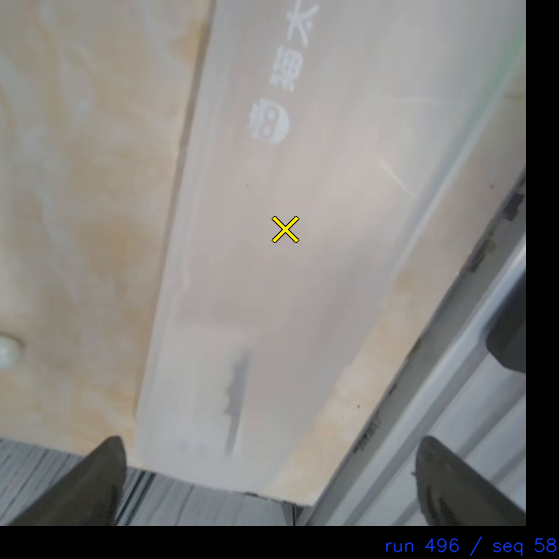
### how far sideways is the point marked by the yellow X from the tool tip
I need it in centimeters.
right: 1.0 centimetres

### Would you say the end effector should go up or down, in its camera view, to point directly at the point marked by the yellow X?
up

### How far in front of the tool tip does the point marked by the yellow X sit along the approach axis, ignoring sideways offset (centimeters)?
approximately 4.2 centimetres

